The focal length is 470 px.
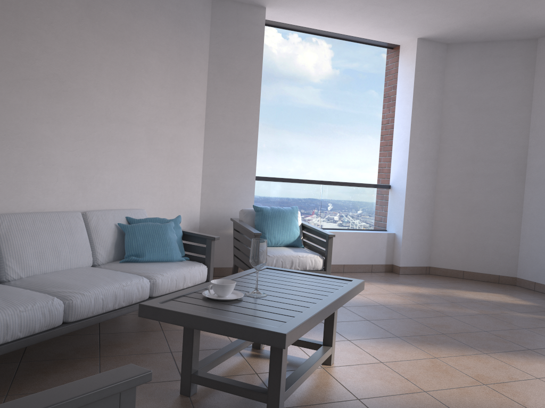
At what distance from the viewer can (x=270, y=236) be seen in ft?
15.0

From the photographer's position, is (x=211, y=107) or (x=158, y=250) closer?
(x=158, y=250)

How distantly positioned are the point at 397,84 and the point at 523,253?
2.56 m

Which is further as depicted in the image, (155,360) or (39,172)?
(39,172)

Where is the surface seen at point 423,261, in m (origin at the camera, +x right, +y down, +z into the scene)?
(1.91, 0.73, 5.97)

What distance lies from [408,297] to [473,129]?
7.99 feet

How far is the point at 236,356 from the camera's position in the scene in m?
2.81

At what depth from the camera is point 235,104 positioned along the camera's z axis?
16.4ft

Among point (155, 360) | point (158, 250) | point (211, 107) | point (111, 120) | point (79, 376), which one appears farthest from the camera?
point (211, 107)

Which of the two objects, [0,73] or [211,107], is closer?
[0,73]

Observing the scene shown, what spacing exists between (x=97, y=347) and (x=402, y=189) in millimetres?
4187

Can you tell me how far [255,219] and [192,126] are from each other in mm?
1123

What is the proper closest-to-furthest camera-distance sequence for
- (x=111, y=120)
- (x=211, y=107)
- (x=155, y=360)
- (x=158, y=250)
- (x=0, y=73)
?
1. (x=155, y=360)
2. (x=0, y=73)
3. (x=158, y=250)
4. (x=111, y=120)
5. (x=211, y=107)

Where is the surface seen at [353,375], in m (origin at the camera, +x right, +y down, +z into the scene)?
(0.45, 0.96, 2.63)

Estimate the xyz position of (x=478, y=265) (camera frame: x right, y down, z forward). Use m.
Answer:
(2.52, 0.75, 5.77)

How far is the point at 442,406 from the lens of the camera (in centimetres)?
231

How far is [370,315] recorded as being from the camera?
153 inches

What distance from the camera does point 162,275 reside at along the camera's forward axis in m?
3.14

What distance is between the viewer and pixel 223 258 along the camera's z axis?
505 centimetres

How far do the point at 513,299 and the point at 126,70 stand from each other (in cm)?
432

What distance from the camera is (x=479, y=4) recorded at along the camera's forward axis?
15.1 ft

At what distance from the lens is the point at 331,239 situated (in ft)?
14.5

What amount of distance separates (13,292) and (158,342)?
93 cm
